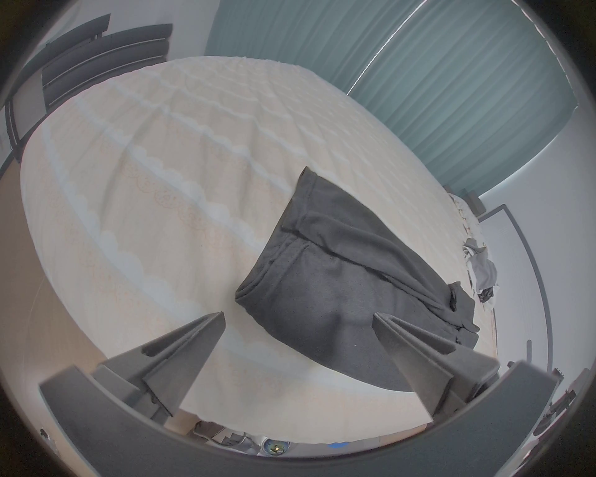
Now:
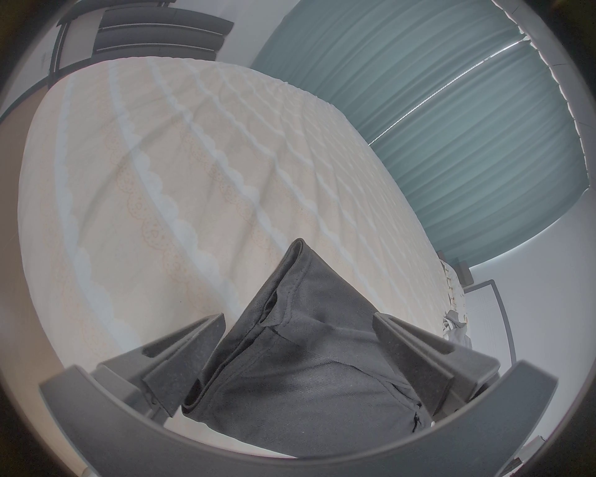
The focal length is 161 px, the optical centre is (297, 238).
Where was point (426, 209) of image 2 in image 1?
[423, 145]
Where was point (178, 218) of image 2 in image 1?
[184, 182]
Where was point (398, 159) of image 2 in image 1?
[381, 100]
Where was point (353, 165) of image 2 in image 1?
[333, 113]
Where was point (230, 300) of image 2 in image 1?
[246, 236]
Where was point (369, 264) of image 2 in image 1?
[372, 195]
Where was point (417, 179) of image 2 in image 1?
[405, 117]
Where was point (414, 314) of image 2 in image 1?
[431, 240]
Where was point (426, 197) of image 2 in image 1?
[418, 133]
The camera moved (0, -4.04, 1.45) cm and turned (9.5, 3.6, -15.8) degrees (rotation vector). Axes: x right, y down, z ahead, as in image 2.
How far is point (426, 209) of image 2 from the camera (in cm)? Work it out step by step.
Same point in image 1: (423, 145)
Lens distortion: too large to triangulate
Depth by eye ~ 128.7 cm
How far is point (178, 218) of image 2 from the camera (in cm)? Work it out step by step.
Same point in image 1: (184, 182)
Lens distortion: too large to triangulate
Depth by eye ~ 10.8 cm
